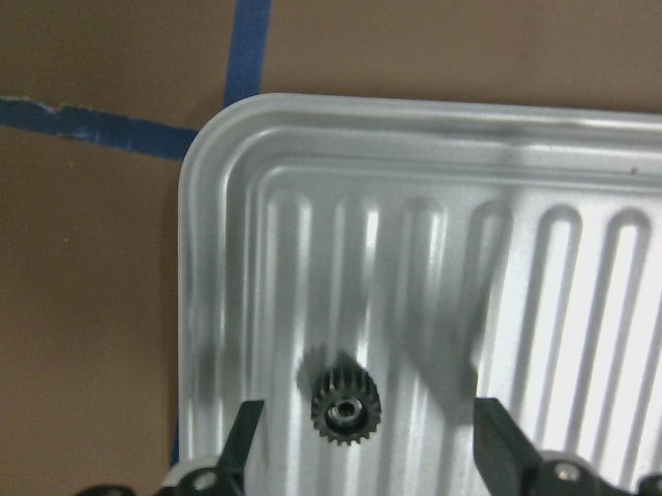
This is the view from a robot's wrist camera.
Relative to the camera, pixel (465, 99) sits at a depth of 14.0 centimetres.
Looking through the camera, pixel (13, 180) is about 14.9 centimetres away.
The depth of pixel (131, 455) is 16.7 centimetres.
